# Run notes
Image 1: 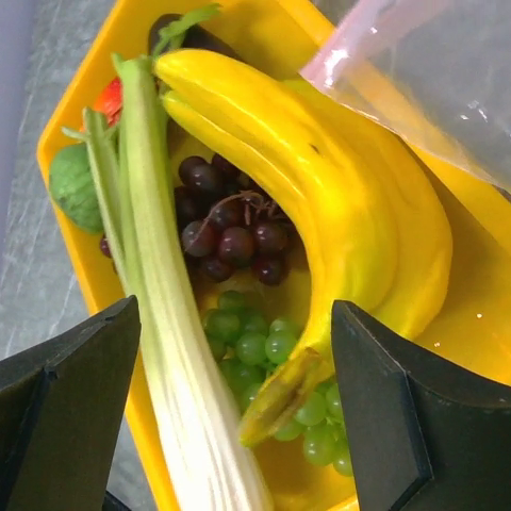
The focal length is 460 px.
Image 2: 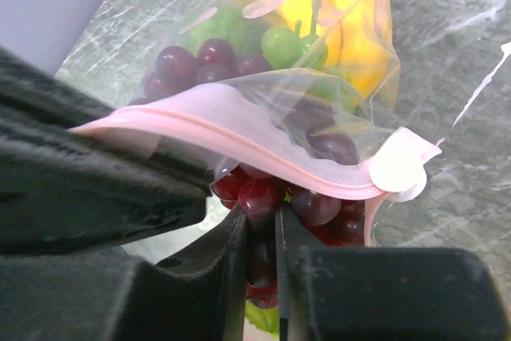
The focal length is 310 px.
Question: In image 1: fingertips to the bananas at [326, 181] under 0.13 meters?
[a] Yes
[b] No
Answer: [a] Yes

